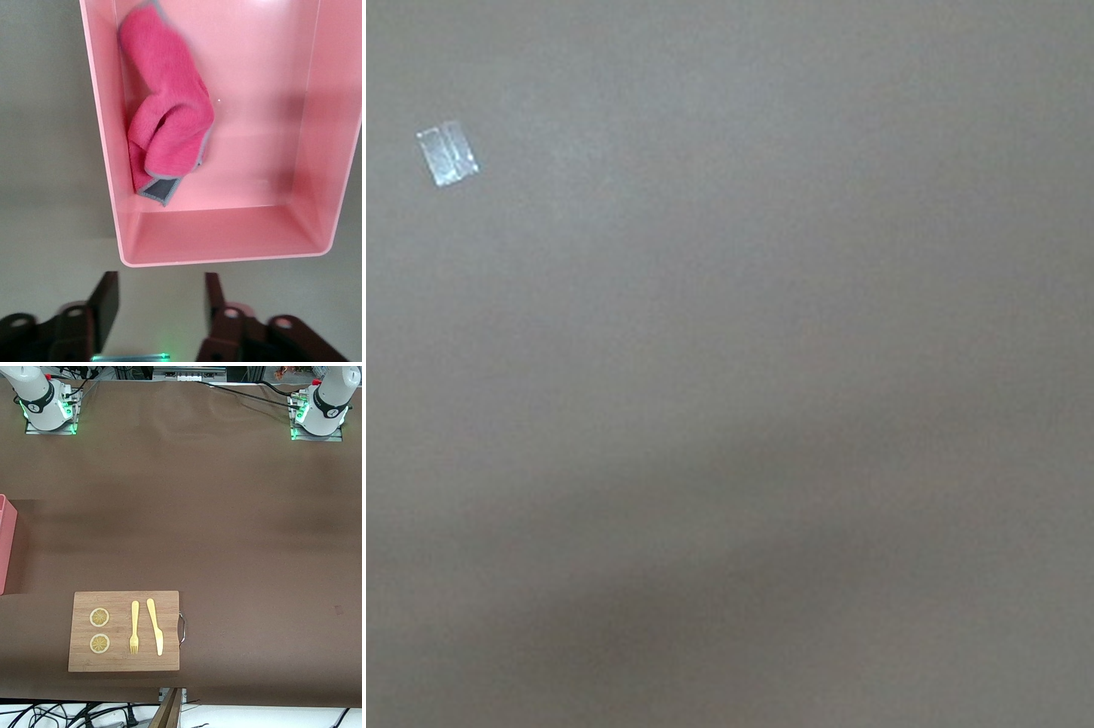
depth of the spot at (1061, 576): 22.7in
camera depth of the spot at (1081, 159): 21.9in
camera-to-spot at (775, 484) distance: 21.7in
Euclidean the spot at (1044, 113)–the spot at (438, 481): 15.8in
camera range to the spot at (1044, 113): 21.7in
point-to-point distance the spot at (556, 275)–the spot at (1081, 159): 11.9in
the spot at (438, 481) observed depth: 20.8in
